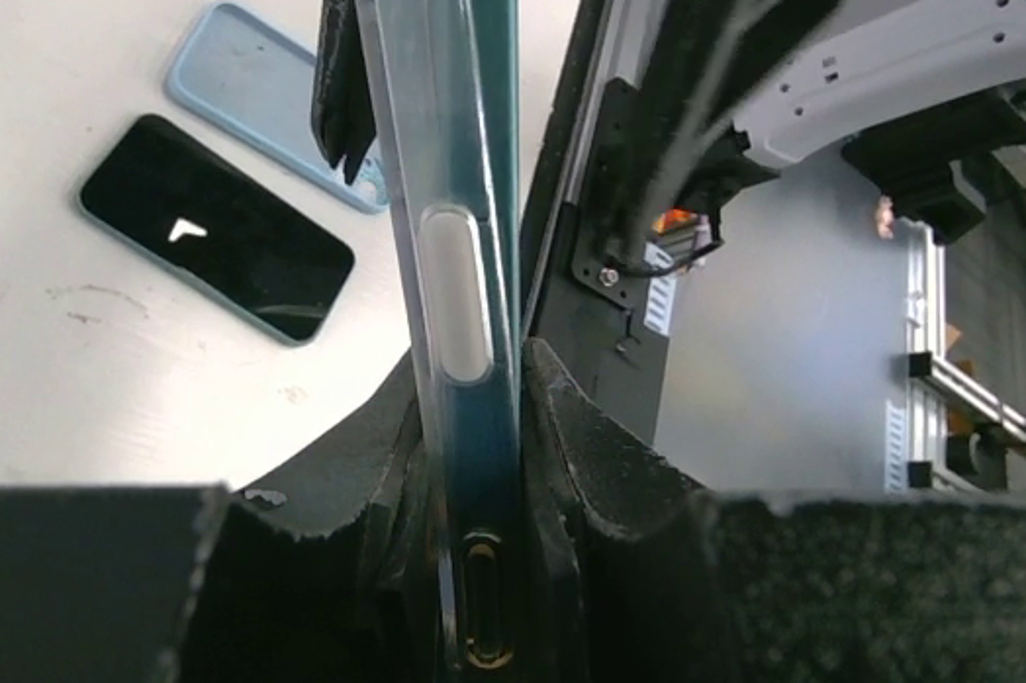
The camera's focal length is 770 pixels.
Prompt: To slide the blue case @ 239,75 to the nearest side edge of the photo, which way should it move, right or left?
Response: left

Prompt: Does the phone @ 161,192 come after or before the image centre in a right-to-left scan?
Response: after

